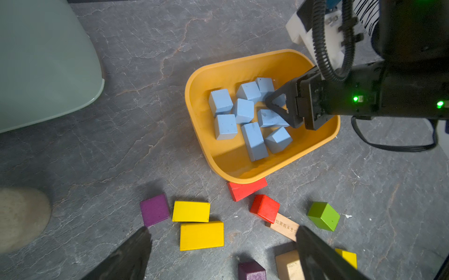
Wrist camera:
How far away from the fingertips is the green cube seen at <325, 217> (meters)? 0.234
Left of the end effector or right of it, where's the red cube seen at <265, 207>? right
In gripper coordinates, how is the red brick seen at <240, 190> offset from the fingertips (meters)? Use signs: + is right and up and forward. (+0.027, -0.084, +0.120)
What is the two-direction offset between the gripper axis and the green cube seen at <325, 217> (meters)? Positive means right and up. (+0.163, -0.127)
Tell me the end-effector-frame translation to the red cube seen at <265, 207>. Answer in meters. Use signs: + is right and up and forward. (+0.062, -0.096, +0.101)
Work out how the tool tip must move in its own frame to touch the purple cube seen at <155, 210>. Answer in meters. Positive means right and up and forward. (-0.083, -0.069, +0.073)
